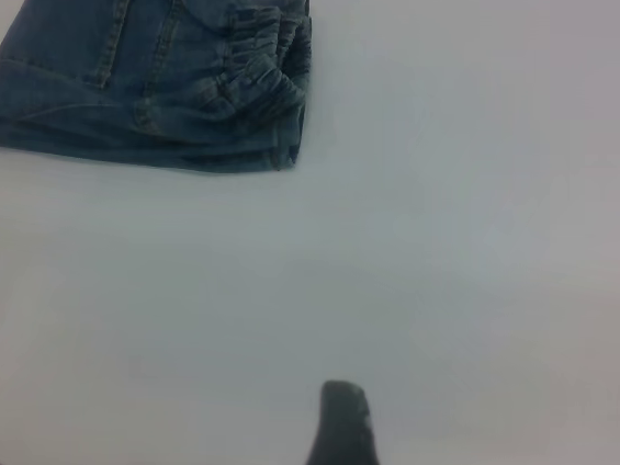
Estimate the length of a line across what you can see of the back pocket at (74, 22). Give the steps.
True span ≈ 8.6 cm
Opposite edges: (22, 8), (120, 34)
Span in pixels = √((120 - 22)² + (34 - 8)²) = 101 px
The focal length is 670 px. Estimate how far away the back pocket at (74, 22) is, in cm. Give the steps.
Distance = focal length × true span / span in pixels = 670 × 8.6 / 101 = 57.0 cm
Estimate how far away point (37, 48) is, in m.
0.549
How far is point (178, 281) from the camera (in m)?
0.467
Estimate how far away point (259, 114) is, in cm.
50.0
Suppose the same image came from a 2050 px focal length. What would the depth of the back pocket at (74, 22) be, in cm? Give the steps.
Distance = focal length × true span / span in pixels = 2050 × 8.6 / 101 = 174.6 cm
